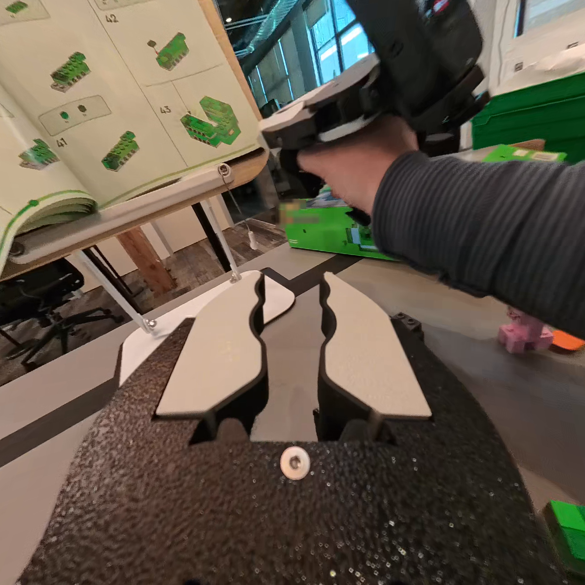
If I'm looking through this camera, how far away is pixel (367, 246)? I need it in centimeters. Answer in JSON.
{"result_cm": 33.8}
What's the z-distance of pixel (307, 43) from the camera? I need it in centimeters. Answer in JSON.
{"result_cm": 498.4}
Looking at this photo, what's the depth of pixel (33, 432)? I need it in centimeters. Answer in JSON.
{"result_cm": 26.3}
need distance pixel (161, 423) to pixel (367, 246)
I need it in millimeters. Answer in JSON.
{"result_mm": 323}
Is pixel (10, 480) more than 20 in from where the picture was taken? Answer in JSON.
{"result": false}
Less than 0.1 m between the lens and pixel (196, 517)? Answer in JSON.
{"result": true}
